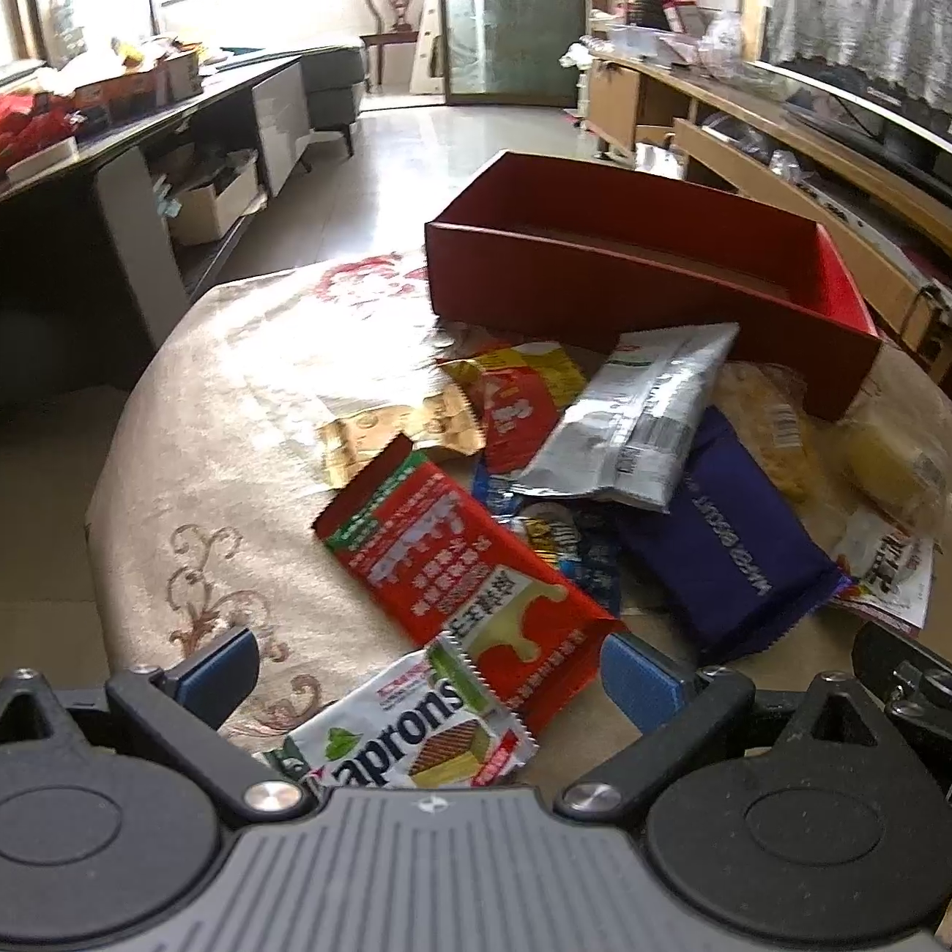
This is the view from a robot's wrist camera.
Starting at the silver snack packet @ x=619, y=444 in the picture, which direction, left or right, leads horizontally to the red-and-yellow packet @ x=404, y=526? left
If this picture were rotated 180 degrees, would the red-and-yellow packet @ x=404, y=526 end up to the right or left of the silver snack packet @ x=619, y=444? right
